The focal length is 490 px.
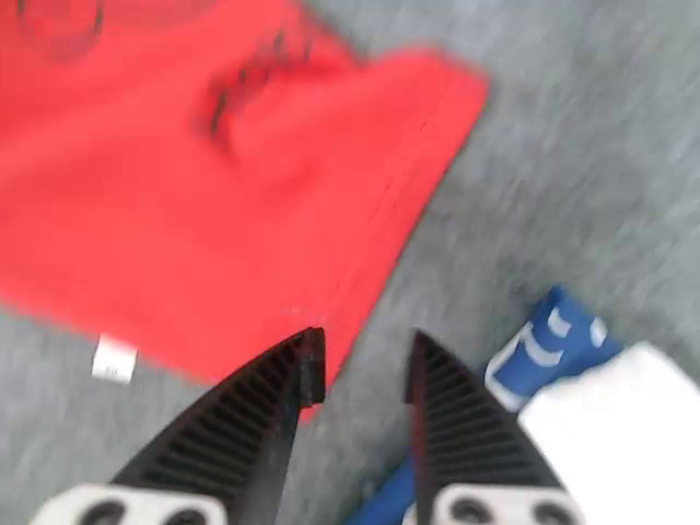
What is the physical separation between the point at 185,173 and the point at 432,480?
0.149 m

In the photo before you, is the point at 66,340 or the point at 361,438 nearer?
the point at 66,340

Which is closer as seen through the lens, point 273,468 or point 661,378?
point 273,468

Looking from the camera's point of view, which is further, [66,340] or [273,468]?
[66,340]

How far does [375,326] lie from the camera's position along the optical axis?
0.216 m

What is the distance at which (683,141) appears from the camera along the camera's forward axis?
22.3 centimetres

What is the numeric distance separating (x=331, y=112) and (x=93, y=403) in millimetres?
151

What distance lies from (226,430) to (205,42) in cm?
14.3

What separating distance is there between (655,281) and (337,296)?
0.154 metres

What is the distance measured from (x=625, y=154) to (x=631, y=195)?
1.9 cm

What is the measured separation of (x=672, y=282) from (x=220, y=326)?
21.2cm

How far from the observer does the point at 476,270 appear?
0.718 ft

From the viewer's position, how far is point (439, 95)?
0.641 ft

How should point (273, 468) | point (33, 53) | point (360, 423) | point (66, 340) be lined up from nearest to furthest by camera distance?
point (273, 468), point (33, 53), point (66, 340), point (360, 423)

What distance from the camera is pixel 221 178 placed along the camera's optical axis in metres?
0.190

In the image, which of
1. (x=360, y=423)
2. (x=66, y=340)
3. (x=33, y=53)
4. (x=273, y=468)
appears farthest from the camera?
(x=360, y=423)

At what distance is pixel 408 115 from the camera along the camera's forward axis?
19.5 cm

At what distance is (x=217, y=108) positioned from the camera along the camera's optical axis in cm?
18.3

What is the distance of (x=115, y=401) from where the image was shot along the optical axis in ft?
0.667

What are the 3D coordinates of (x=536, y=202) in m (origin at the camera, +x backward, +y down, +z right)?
(-0.217, -0.027, 0.077)

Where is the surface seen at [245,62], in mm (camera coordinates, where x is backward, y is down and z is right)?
(-181, -73, -42)

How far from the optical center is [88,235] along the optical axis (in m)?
0.186

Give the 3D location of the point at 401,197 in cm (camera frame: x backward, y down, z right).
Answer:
(-20.3, -2.7, 1.7)
